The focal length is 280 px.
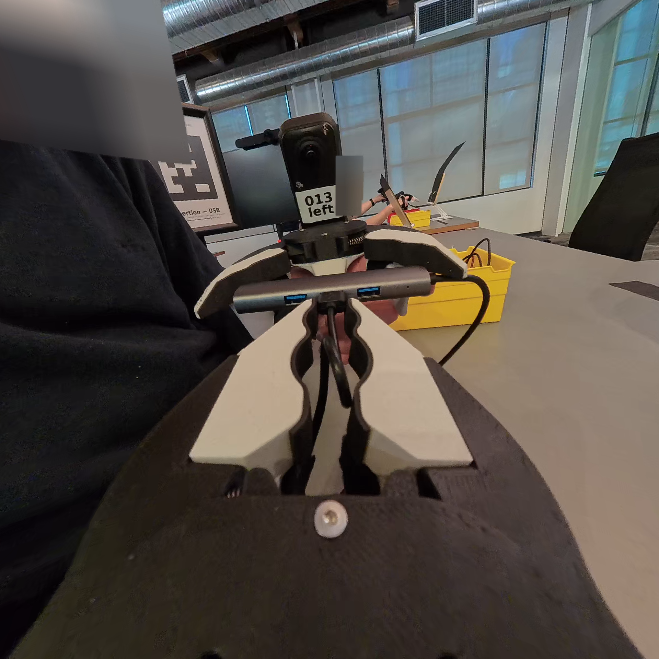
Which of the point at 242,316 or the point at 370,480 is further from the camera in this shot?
the point at 370,480

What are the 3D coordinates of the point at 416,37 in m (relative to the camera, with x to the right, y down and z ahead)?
(1.054, -3.523, 3.337)

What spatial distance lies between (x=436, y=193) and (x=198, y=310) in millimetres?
2464

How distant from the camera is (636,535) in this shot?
0.571ft

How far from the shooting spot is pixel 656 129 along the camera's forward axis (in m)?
3.946

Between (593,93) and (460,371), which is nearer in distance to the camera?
(460,371)

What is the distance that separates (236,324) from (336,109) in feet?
16.716

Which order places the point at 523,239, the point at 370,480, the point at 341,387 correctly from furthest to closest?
the point at 523,239 > the point at 370,480 > the point at 341,387

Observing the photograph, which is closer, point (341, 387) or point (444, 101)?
point (341, 387)

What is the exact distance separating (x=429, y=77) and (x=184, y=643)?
574.4cm

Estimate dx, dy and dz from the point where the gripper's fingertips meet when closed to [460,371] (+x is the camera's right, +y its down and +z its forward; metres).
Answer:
(0.172, 0.070, 0.213)

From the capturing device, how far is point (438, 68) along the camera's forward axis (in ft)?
13.247

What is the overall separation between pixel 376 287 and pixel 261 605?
13.3 cm

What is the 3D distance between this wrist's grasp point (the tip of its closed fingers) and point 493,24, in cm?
531.7

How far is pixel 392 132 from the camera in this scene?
444.1 cm

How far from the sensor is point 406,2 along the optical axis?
348.8cm

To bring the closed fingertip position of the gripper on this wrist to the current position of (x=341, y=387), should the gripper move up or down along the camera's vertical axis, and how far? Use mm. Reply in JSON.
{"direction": "down", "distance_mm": 39}

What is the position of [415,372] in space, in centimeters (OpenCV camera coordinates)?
(2.7, 1.4, 8.8)

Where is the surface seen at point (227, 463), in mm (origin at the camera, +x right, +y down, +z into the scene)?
(-23, 30, 63)

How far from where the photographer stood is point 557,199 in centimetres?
418.9

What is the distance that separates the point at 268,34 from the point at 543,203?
4747 millimetres

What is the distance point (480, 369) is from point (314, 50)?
4.878 metres

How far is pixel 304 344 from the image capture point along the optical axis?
4.05 inches

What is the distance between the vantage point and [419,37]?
333.2cm

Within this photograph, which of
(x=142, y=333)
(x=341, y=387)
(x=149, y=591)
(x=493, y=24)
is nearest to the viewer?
(x=149, y=591)

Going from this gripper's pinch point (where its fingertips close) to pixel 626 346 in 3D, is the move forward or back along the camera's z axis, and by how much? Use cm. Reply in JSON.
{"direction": "forward", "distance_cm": 20.3}

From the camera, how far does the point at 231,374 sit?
8.6 centimetres
